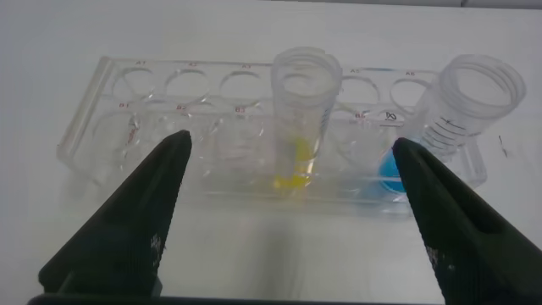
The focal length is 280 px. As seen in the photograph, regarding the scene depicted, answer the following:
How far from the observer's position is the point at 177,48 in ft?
0.984

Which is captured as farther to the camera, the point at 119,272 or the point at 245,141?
the point at 245,141

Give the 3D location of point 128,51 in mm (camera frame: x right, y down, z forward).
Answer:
(-154, -114, 299)

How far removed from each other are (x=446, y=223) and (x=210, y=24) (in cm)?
31.7

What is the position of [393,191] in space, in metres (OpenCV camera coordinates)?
(0.096, 0.027, 0.211)

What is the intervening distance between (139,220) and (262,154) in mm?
160

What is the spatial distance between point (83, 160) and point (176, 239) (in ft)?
0.374

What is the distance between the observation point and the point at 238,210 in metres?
0.213

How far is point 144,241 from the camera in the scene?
0.255 feet

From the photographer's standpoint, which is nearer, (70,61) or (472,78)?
(472,78)

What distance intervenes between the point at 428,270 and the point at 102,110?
0.307m

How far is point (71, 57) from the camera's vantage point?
297mm

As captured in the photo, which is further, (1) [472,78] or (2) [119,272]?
(1) [472,78]

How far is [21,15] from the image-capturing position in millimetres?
332

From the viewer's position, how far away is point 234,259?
0.644ft

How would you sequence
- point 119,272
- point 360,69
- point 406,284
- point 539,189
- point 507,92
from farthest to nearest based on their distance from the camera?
point 360,69, point 539,189, point 406,284, point 507,92, point 119,272

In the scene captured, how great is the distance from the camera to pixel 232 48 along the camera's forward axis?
29.8 cm

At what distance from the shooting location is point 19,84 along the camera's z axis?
28.0cm

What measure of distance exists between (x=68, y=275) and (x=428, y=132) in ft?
0.514

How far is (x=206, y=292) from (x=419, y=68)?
28.4 cm

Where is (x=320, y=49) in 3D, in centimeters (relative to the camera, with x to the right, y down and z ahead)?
(5.5, -11.4, 29.4)

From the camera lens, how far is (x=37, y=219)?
0.699 ft

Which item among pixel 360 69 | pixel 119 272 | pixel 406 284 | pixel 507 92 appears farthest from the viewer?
pixel 360 69
